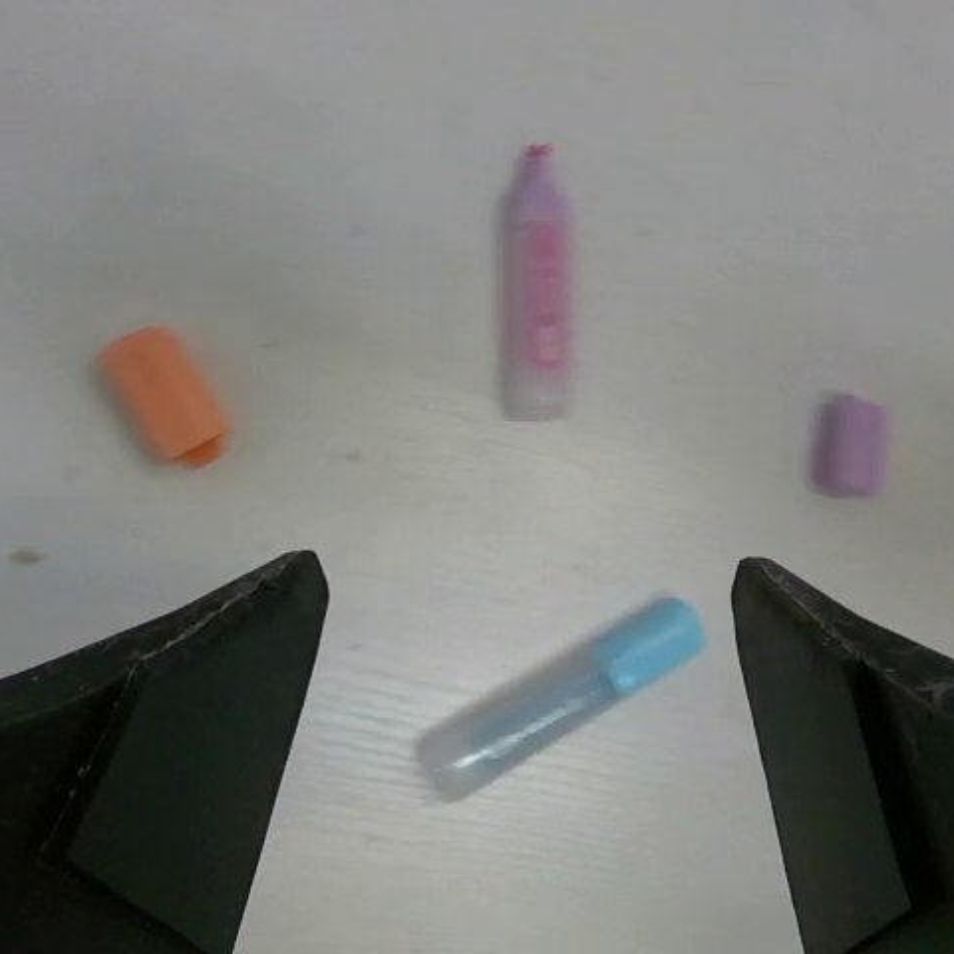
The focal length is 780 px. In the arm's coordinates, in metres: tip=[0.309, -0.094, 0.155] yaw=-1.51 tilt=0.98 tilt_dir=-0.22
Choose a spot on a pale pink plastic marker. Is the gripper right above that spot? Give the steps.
Pale pink plastic marker: at (537, 289)
Going straight down, the gripper lands at: (396, 546)
Gap right in the image ≈ 0.050 m
Gap up in the image ≈ 0.095 m
Image right, in the arm's axes = (cos(yaw), sin(yaw)) = (cos(-1.51), sin(-1.51)) = (0.061, -0.998)
Image up, in the arm's axes = (-sin(yaw), cos(yaw)) = (0.998, 0.061)
Move = gap right * image right + gap up * image up = 0.050 * (0.061, -0.998) + 0.095 * (0.998, 0.061) = (0.098, -0.044) m
Goal = tip + move = (0.309, -0.094) + (0.098, -0.044) = (0.407, -0.138) m
Distance to move = sqrt(0.098^2 + (-0.044)^2) = 0.107 m
Lined up (within 0.02 m)? 0.107 >= 0.02, so no
